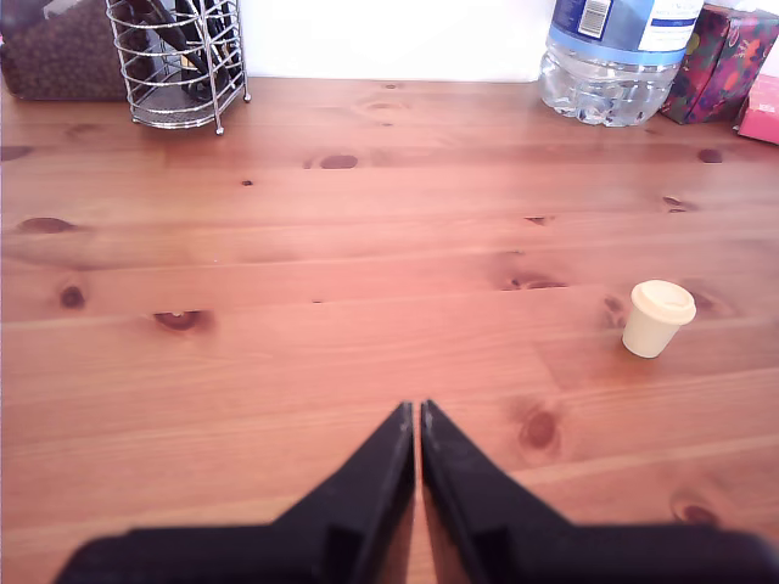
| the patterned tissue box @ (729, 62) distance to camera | 630 mm. |
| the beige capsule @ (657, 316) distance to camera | 329 mm. |
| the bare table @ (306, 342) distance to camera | 341 mm. |
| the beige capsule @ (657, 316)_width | 49 mm. |
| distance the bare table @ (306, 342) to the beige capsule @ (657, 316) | 213 mm. |
